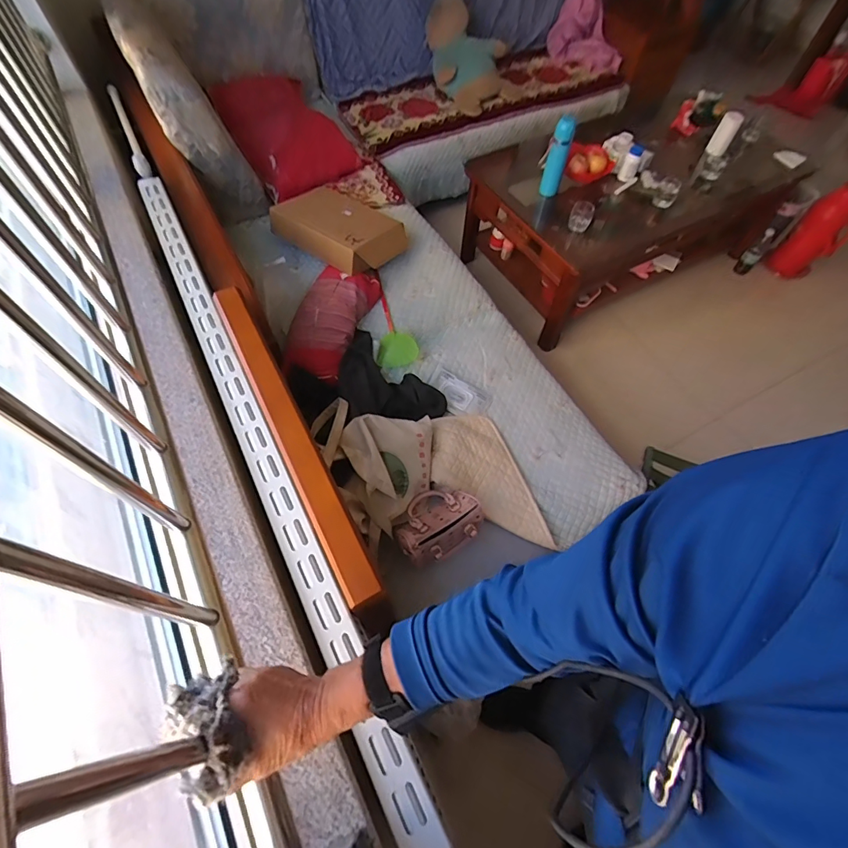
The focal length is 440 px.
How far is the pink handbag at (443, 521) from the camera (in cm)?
100.3
